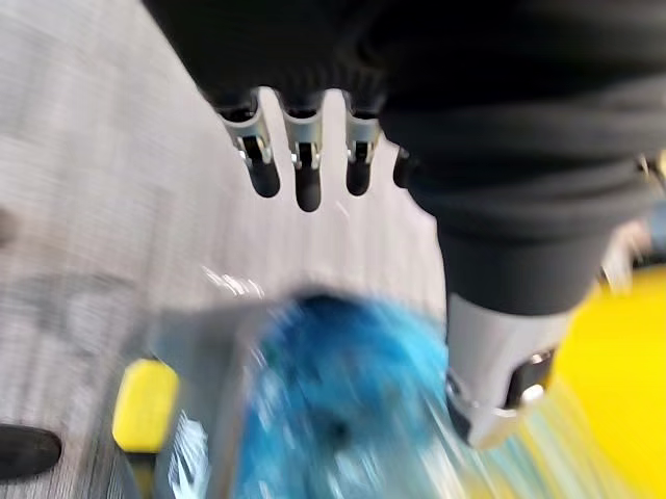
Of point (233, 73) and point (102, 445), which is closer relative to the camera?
point (233, 73)

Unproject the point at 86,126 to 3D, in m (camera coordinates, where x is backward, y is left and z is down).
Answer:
(-0.478, 0.391, -0.201)

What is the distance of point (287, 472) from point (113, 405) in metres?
0.425

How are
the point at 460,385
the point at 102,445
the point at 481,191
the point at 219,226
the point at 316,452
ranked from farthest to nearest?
1. the point at 219,226
2. the point at 102,445
3. the point at 316,452
4. the point at 460,385
5. the point at 481,191

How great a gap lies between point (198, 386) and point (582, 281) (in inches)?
12.91

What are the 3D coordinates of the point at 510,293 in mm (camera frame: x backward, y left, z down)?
(-74, -40, 8)

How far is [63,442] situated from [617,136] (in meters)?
0.616

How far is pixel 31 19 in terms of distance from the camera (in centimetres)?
44.7

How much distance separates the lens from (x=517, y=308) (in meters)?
0.077

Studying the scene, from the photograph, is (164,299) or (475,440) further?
(164,299)

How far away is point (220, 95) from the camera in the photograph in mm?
79

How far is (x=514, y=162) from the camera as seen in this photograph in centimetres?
5.0

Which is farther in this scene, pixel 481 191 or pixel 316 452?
pixel 316 452

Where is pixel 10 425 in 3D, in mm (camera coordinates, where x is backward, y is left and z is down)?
(-382, 416, 211)

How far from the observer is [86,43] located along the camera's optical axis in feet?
1.617

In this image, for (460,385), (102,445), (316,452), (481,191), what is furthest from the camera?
(102,445)

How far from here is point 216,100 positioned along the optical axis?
0.084m

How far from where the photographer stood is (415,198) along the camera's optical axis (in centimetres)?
6.6

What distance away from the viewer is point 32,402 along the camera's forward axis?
0.401 meters

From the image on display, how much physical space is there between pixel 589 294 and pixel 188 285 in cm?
57.1

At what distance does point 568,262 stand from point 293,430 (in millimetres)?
169

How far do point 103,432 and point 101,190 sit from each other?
355 mm

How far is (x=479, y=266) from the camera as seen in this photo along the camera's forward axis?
7.0cm
